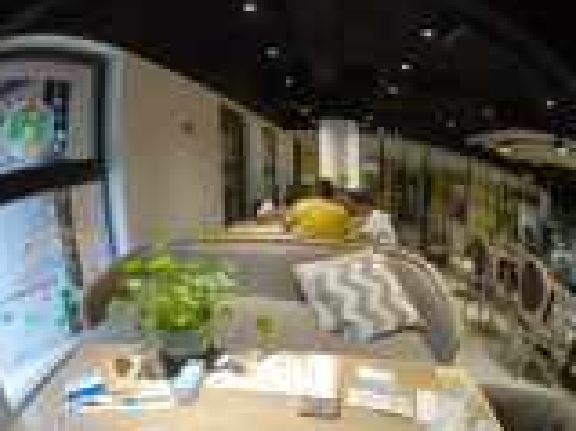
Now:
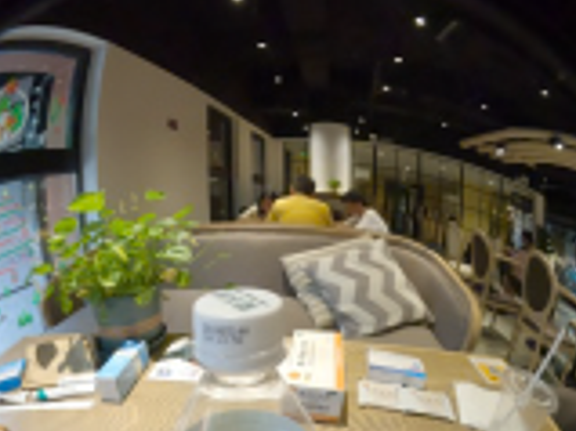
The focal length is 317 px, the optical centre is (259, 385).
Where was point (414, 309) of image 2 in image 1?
[408, 317]
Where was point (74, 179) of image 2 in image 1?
[99, 187]
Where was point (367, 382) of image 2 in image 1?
[355, 389]
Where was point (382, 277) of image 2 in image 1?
[380, 288]
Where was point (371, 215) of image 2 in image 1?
[377, 215]
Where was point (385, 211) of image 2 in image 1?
[392, 204]
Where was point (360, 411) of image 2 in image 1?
[348, 409]
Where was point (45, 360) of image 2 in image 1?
[123, 370]
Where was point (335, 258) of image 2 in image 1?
[341, 270]
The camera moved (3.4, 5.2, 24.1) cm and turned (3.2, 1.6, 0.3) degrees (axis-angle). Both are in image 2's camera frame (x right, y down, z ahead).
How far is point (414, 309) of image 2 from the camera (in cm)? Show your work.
Match in image 1: (408, 317)
Lens distortion: too large to triangulate
Estimated depth ≈ 110.7 cm
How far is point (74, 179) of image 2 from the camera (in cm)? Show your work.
Match in image 1: (99, 187)
Lens distortion: too large to triangulate
Estimated depth ≈ 130.3 cm
